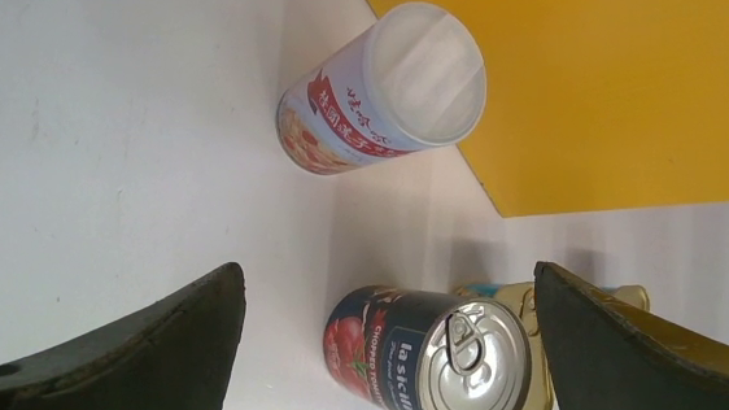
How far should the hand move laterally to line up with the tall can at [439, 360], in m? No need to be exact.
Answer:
right 0.02 metres
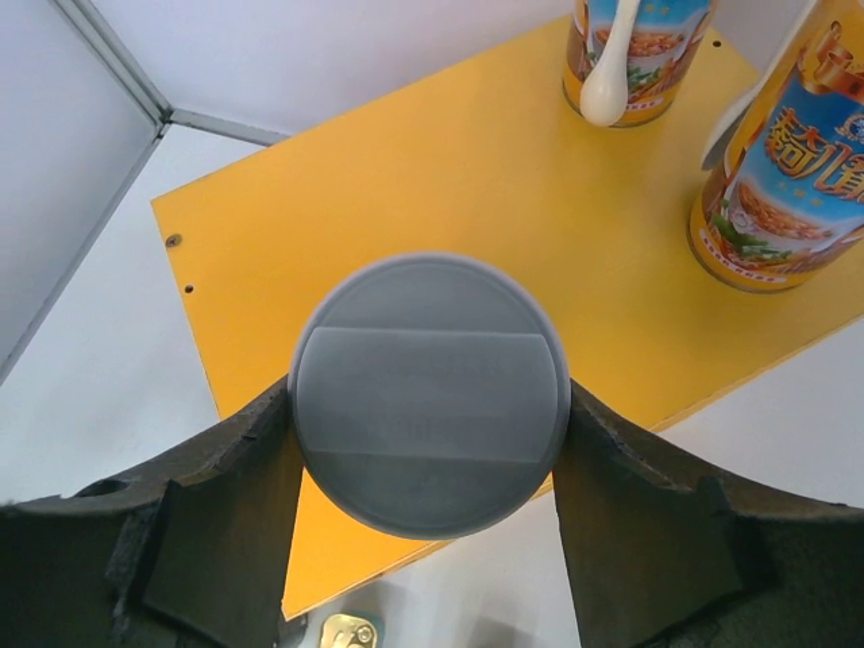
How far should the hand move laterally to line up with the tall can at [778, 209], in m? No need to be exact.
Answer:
right 0.13 metres
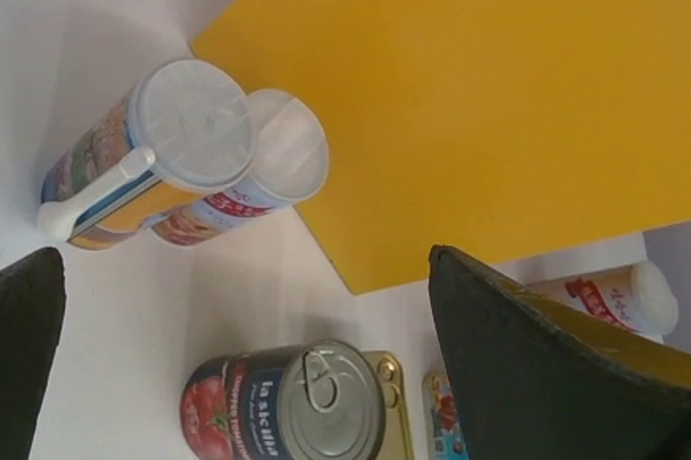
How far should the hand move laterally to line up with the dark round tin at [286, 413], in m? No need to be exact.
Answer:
right 0.02 metres
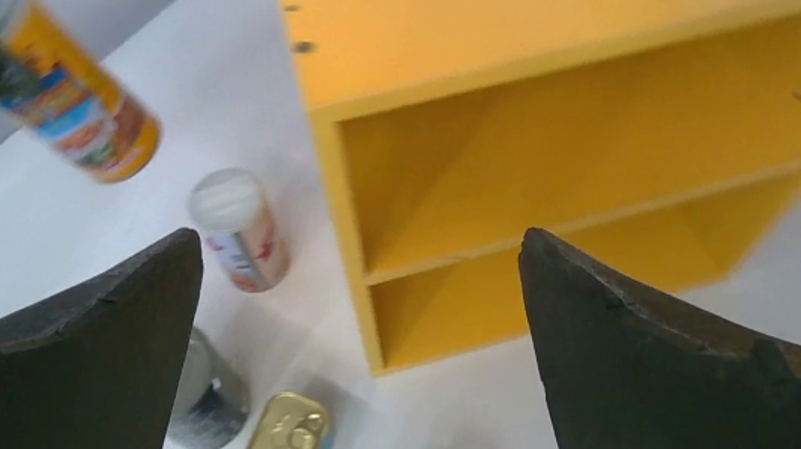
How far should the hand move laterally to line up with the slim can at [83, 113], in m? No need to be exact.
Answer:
left 0.17 metres
